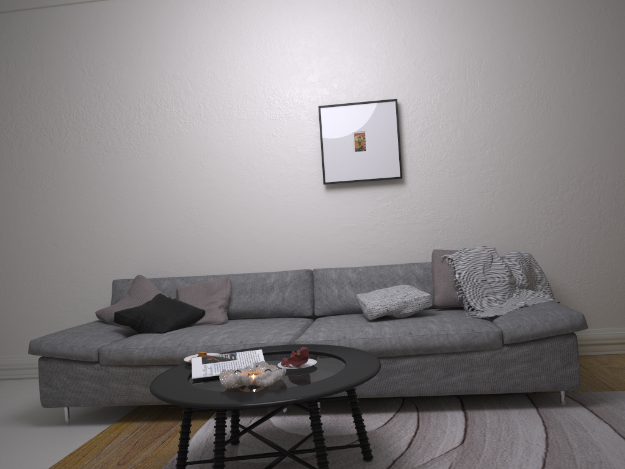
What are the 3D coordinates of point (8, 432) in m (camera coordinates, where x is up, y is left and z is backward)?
(-1.11, 1.83, -3.05)

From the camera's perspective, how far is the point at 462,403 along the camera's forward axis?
2.94 metres

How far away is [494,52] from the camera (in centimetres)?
388

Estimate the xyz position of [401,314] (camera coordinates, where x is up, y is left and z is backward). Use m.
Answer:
(-0.46, -0.40, -3.17)

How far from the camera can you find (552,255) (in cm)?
385

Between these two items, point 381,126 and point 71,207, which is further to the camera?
point 71,207

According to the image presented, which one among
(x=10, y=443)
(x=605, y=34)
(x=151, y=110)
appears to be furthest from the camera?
(x=151, y=110)

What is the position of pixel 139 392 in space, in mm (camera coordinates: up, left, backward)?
(-871, 1079, -2998)

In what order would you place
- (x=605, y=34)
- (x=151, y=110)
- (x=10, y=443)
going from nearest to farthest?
(x=10, y=443) → (x=605, y=34) → (x=151, y=110)

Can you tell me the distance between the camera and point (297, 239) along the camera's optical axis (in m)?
4.06

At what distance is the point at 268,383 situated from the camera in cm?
198

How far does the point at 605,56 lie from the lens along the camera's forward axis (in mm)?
3794

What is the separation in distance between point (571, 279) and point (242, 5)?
3.15 m

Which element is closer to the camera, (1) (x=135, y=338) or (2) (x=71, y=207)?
(1) (x=135, y=338)

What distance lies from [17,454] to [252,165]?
7.68ft

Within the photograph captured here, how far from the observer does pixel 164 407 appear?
328 centimetres

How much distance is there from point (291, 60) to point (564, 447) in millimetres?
3103

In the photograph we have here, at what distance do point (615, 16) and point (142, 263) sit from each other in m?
3.90

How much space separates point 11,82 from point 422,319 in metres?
3.71

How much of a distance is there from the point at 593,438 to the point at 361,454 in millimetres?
1026

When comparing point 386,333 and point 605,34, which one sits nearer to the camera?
point 386,333

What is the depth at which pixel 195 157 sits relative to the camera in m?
4.14

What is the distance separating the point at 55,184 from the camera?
14.0 feet
